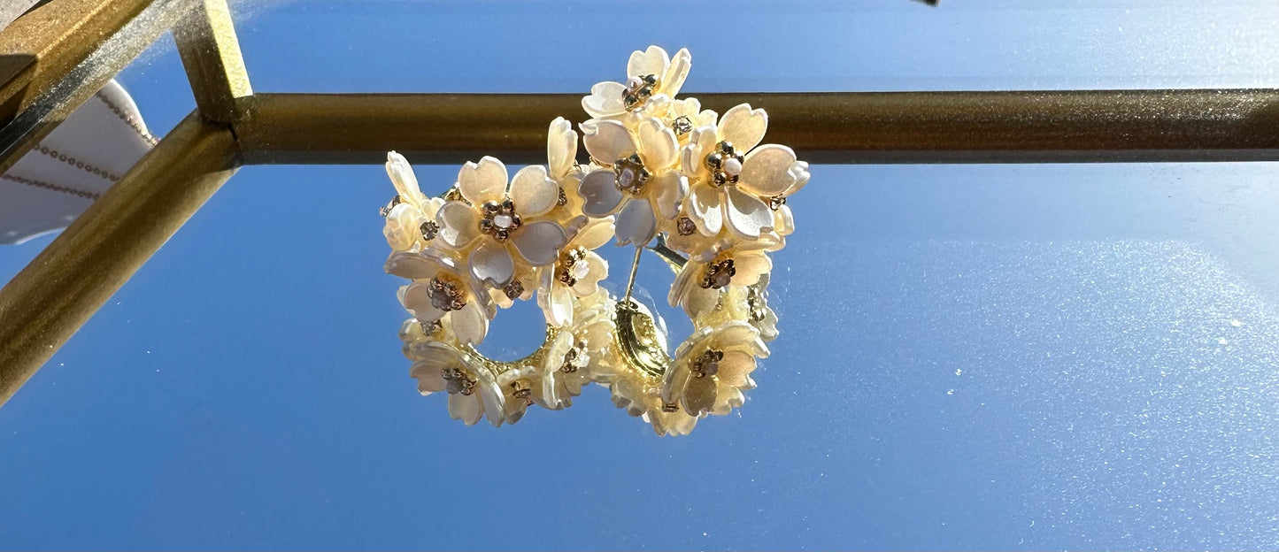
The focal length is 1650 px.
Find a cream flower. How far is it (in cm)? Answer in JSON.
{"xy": [738, 175], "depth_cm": 18.7}
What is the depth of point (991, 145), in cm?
25.7
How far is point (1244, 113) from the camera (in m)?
0.256
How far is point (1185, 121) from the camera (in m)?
0.256
